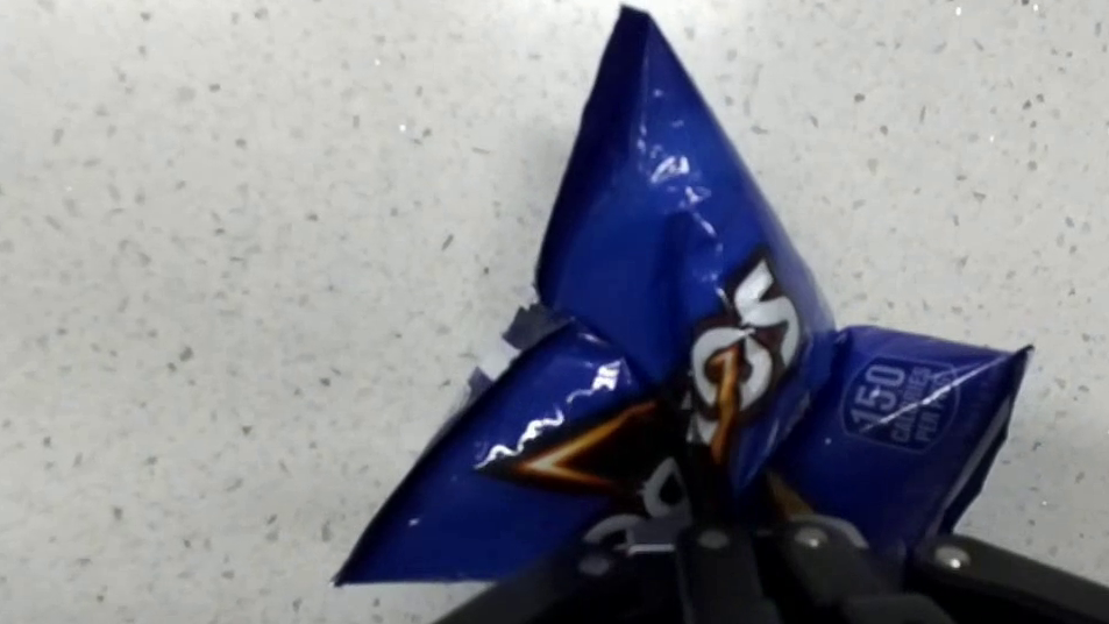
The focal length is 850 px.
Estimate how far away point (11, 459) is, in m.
0.194
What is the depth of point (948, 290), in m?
0.213
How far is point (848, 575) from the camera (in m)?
0.113
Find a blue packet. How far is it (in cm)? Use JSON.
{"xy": [881, 463], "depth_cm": 15.2}
